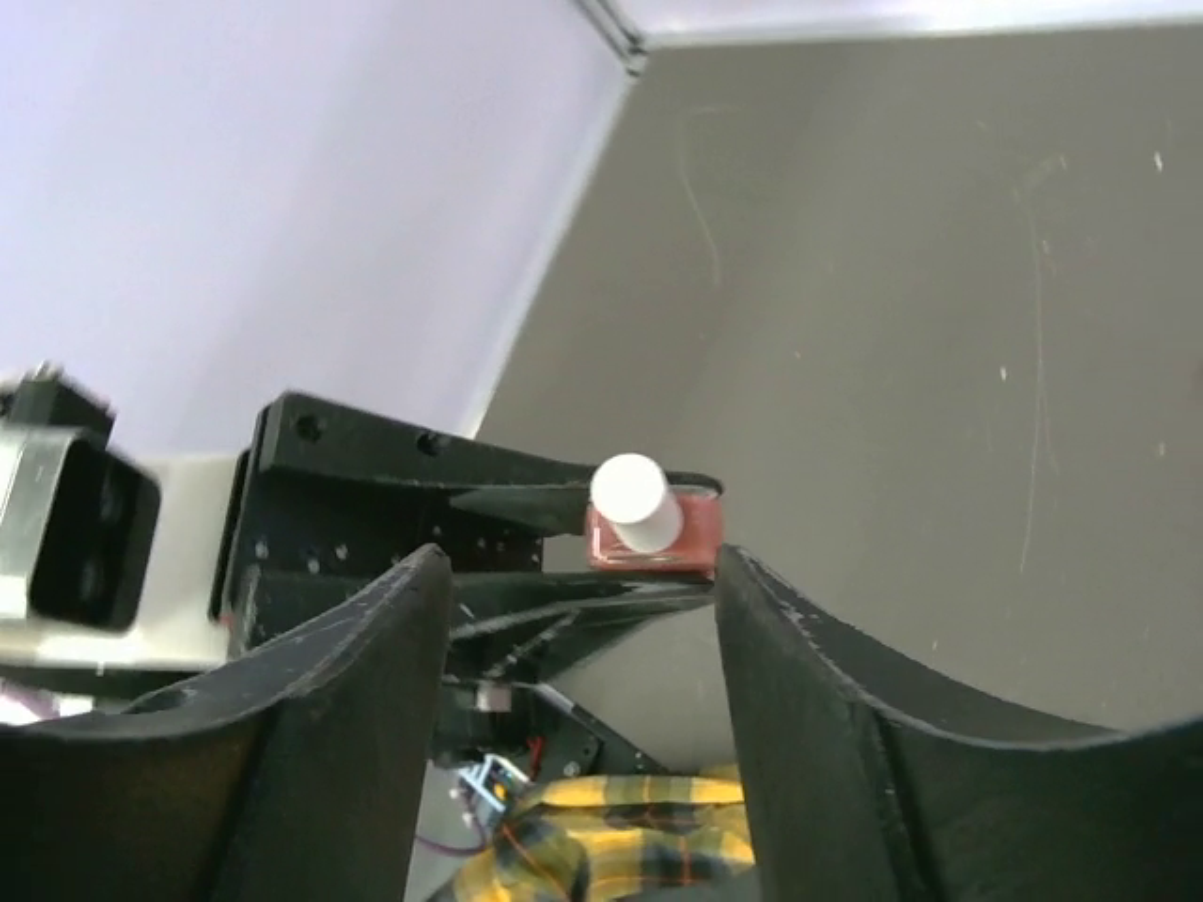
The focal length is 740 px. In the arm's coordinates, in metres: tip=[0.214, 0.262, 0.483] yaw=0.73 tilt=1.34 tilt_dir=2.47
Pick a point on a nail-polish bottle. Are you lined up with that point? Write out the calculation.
Nail-polish bottle: pixel (645, 525)
Going straight down, the gripper lands at: (701, 604)
Offset right in the image ~ 0.003 m
Offset up in the image ~ 0.012 m
Image right, in the arm's axes = (cos(yaw), sin(yaw)) = (cos(0.73), sin(0.73)) = (0.745, 0.667)
Image up, in the arm's axes = (-sin(yaw), cos(yaw)) = (-0.667, 0.745)
Move = offset right * image right + offset up * image up = 0.003 * (0.745, 0.667) + 0.012 * (-0.667, 0.745) = (-0.006, 0.011) m
Goal = tip + move = (0.214, 0.262) + (-0.006, 0.011) = (0.208, 0.273) m
Distance to move = sqrt((-0.006)**2 + 0.011**2) = 0.013 m
Lined up (within 0.02 m)? 0.013 < 0.02, so yes
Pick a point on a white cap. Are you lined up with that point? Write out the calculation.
White cap: pixel (628, 489)
Going straight down, the gripper lands at: (701, 604)
Offset right in the image ~ 0.005 m (measured in the arm's xy plane; from this camera angle, the point appears left of the landing spot)
Offset up in the image ~ 0.017 m
Image right, in the arm's axes = (cos(yaw), sin(yaw)) = (cos(0.73), sin(0.73)) = (0.745, 0.667)
Image up, in the arm's axes = (-sin(yaw), cos(yaw)) = (-0.667, 0.745)
Move = offset right * image right + offset up * image up = 0.005 * (0.745, 0.667) + 0.017 * (-0.667, 0.745) = (-0.008, 0.016) m
Goal = tip + move = (0.214, 0.262) + (-0.008, 0.016) = (0.206, 0.278) m
Distance to move = sqrt((-0.008)**2 + 0.016**2) = 0.018 m
Lined up (within 0.02 m)? 0.018 < 0.02, so yes
